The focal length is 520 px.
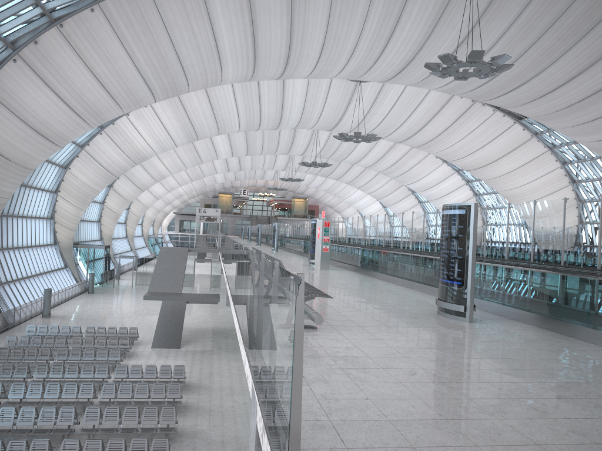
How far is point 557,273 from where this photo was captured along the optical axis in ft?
25.6

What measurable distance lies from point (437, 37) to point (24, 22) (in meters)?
20.7

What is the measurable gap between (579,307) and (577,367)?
7.04ft

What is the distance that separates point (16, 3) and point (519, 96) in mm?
29403

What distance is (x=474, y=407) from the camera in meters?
3.97

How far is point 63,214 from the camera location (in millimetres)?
45368

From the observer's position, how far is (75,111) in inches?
1109

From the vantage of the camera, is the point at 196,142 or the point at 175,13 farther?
the point at 196,142

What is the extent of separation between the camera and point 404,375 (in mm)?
4804

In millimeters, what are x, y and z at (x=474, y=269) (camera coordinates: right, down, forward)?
(2721, 686, 8164)

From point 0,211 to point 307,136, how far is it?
4001 centimetres

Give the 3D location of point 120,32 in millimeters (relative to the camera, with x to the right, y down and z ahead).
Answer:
(-8676, -9299, 25103)

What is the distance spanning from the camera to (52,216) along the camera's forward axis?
146 ft

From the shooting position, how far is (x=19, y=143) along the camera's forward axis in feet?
90.4

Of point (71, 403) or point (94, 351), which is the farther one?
point (94, 351)

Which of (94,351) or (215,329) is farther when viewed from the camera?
(215,329)

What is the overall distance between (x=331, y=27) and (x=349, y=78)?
8.61 metres

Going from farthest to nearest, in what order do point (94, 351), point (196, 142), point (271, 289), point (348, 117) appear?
point (196, 142) → point (348, 117) → point (94, 351) → point (271, 289)

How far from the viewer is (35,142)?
92.8ft

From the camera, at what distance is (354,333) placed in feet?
22.1

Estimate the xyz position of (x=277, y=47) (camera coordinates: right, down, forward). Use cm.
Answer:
(-133, -995, 2907)

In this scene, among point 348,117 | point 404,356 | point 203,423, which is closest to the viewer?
point 404,356

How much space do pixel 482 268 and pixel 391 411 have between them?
6838mm
